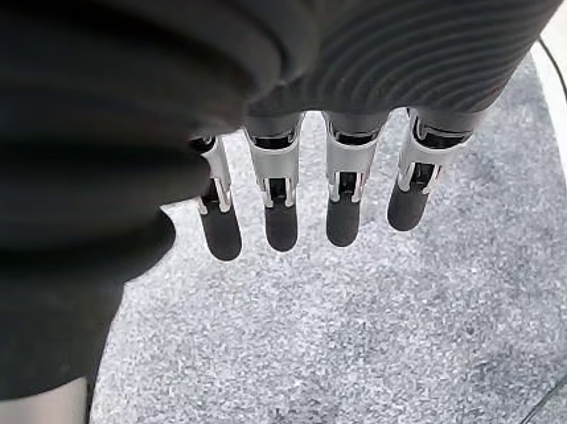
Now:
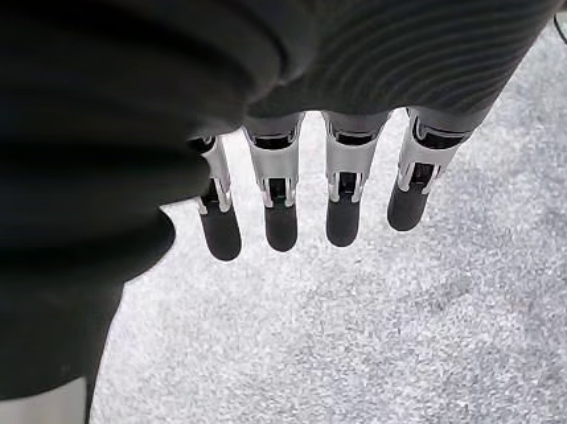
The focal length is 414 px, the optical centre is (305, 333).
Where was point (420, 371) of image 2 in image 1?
[326, 294]
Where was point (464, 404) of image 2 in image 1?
[362, 322]
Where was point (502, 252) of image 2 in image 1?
hidden
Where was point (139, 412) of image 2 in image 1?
hidden
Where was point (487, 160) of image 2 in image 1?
hidden
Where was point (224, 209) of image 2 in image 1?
on the gripper
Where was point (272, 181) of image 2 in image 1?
on the gripper
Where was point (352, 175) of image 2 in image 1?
on the gripper
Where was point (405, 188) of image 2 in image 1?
on the gripper
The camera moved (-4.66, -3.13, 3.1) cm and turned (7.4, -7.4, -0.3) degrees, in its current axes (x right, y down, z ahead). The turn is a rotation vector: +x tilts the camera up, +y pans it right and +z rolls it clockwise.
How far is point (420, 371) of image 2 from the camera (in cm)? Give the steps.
In image 1: (326, 294)
Lens distortion: small
With the camera's turn undone = (326, 294) rotated by (-7.4, 7.4, 0.3) degrees = (380, 348)
Parallax in x = 380 - 420 = -40 px
Pixels from centre = 380 - 305 = 75 px
Depth = (focal length × move right - pixels from centre × move ahead) / parallax = (414 × (-4.66) - 75 × 3.1) / (-40) = (-1929.24 - 232.5) / (-40) = -2161.74 / (-40) = 54.0 cm
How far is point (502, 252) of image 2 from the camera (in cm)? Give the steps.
In image 1: hidden, so can't triangulate
Depth by eye ≈ 61.3 cm
